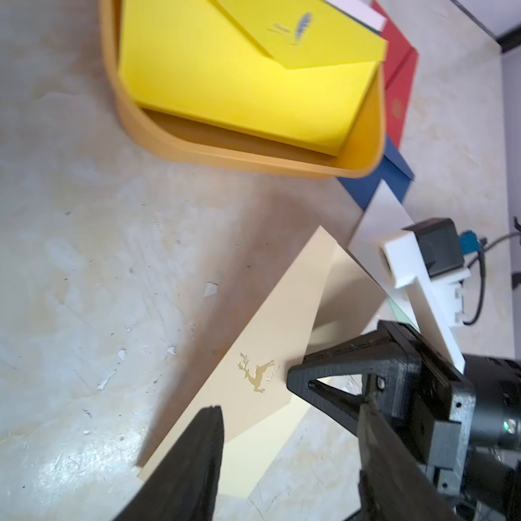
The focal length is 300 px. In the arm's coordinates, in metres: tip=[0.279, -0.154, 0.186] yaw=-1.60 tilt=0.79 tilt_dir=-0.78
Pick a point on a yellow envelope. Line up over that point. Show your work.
Yellow envelope: pixel (246, 78)
Where the gripper would land: (160, 339)
Offset right in the picture ≈ 0.049 m
Offset up in the picture ≈ 0.195 m
Picture right, in the arm's axes = (cos(yaw), sin(yaw)) = (cos(-1.60), sin(-1.60)) = (-0.029, -1.000)
Picture up, in the arm's axes = (-sin(yaw), cos(yaw)) = (1.000, -0.029)
Move = offset right * picture right + offset up * picture up = 0.049 * (-0.029, -1.000) + 0.195 * (1.000, -0.029) = (0.194, -0.055) m
New position = tip + move = (0.279, -0.154) + (0.194, -0.055) = (0.473, -0.209) m
Distance to move = sqrt(0.194^2 + (-0.055)^2) = 0.202 m
Lined up before the move (within 0.02 m)? 0.202 >= 0.02, so no
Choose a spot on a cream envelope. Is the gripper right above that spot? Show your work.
Cream envelope: pixel (270, 365)
Where the gripper would land: (160, 339)
Offset right in the picture ≈ 0.062 m
Offset up in the picture ≈ -0.014 m
Picture right, in the arm's axes = (cos(yaw), sin(yaw)) = (cos(-1.60), sin(-1.60)) = (-0.029, -1.000)
Picture up, in the arm's axes = (-sin(yaw), cos(yaw)) = (1.000, -0.029)
Move = offset right * picture right + offset up * picture up = 0.062 * (-0.029, -1.000) + (-0.014) * (1.000, -0.029) = (-0.016, -0.062) m
New position = tip + move = (0.279, -0.154) + (-0.016, -0.062) = (0.263, -0.216) m
Distance to move = sqrt((-0.016)^2 + (-0.062)^2) = 0.064 m
Lined up (within 0.02 m)? 0.064 >= 0.02, so no
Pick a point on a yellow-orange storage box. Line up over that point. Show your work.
Yellow-orange storage box: pixel (224, 155)
Where the gripper would land: (160, 339)
Offset right in the picture ≈ 0.023 m
Offset up in the picture ≈ 0.123 m
Picture right, in the arm's axes = (cos(yaw), sin(yaw)) = (cos(-1.60), sin(-1.60)) = (-0.029, -1.000)
Picture up, in the arm's axes = (-sin(yaw), cos(yaw)) = (1.000, -0.029)
Move = offset right * picture right + offset up * picture up = 0.023 * (-0.029, -1.000) + 0.123 * (1.000, -0.029) = (0.122, -0.027) m
New position = tip + move = (0.279, -0.154) + (0.122, -0.027) = (0.401, -0.181) m
Distance to move = sqrt(0.122^2 + (-0.027)^2) = 0.125 m
Lined up before the move (within 0.02 m)? 0.125 >= 0.02, so no
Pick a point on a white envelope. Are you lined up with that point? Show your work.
White envelope: pixel (375, 221)
Where the gripper would land: (160, 339)
Offset right in the picture ≈ 0.262 m
Offset up in the picture ≈ 0.116 m
Picture right, in the arm's axes = (cos(yaw), sin(yaw)) = (cos(-1.60), sin(-1.60)) = (-0.029, -1.000)
Picture up, in the arm's axes = (-sin(yaw), cos(yaw)) = (1.000, -0.029)
Move = offset right * picture right + offset up * picture up = 0.262 * (-0.029, -1.000) + 0.116 * (1.000, -0.029) = (0.108, -0.265) m
New position = tip + move = (0.279, -0.154) + (0.108, -0.265) = (0.387, -0.419) m
Distance to move = sqrt(0.108^2 + (-0.265)^2) = 0.286 m
Lined up (within 0.02 m)? 0.286 >= 0.02, so no
